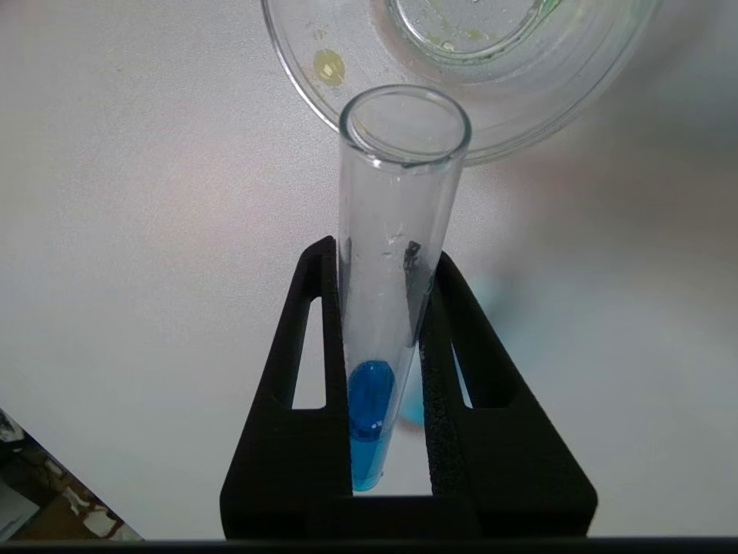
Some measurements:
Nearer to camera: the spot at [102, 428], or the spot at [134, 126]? The spot at [134, 126]
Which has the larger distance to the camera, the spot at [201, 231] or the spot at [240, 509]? The spot at [201, 231]
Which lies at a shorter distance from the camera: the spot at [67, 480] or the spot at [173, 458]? The spot at [173, 458]
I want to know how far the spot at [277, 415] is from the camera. 0.080 meters
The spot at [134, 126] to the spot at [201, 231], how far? 0.052 meters
